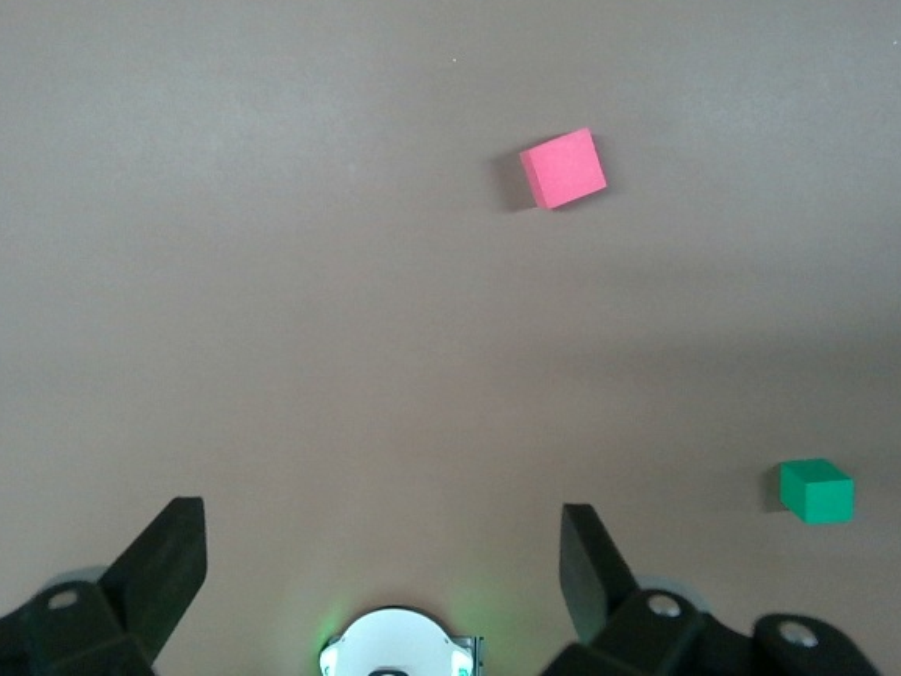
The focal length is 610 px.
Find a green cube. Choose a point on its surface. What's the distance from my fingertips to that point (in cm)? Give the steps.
Where the fingertips would meet: at (383, 536), depth ≈ 16.4 cm
Green cube: at (815, 489), depth ≈ 64.1 cm
Ahead = object depth - fingertip depth = 64.1 - 16.4 = 47.7 cm
Right of the fingertips ≈ 43.2 cm
Down from the fingertips ≈ 13.2 cm
Straight-line distance = √(ahead² + right² + down²) = √(47.7² + 43.2² + 13.2²) = 65.7 cm
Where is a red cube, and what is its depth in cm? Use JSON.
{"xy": [564, 170], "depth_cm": 57.0}
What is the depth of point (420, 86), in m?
0.614
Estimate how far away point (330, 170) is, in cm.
63.3
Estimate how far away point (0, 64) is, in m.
0.620
